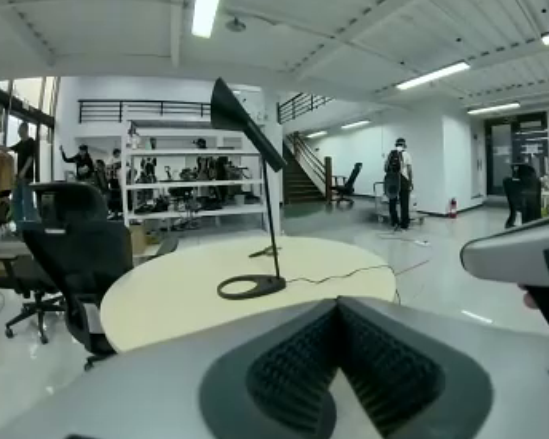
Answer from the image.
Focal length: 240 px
**Question:** how much further is the point at (422, 253) than the point at (262, 280) from the cam
Answer in meters. A rough figure will do.
**Answer:** 2.1

**Question:** Ranking the point at (173, 34) and the point at (481, 128) by distance from the camera, which comes out farther?
**Answer:** point at (481, 128)

**Question:** What's the camera depth reading for the point at (415, 248) (meters)? A rough figure will do.
**Answer:** 3.1

